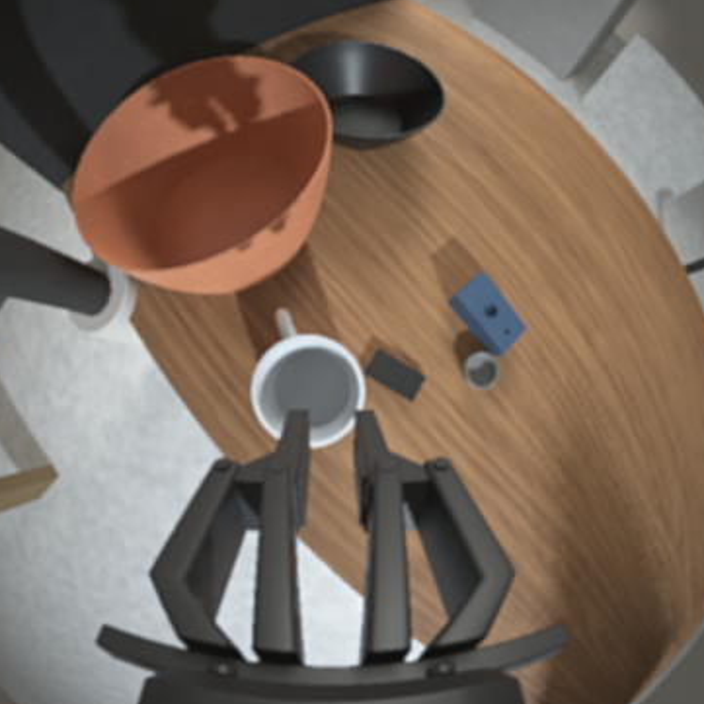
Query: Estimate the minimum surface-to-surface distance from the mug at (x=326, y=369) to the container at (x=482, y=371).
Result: 4 inches
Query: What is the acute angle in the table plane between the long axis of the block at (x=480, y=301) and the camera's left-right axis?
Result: 49°
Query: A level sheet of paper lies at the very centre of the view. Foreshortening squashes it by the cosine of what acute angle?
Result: 7°
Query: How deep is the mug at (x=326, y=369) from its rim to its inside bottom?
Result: 3 inches
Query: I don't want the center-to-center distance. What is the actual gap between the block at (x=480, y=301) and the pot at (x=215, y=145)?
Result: 6 inches
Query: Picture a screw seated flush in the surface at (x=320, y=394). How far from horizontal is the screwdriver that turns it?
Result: 90°
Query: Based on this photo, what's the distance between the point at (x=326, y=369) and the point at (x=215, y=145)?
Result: 11 inches
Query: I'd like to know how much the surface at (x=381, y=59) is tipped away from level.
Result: 63°
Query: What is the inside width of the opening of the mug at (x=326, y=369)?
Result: 3 inches
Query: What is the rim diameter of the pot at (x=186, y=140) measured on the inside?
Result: 8 inches
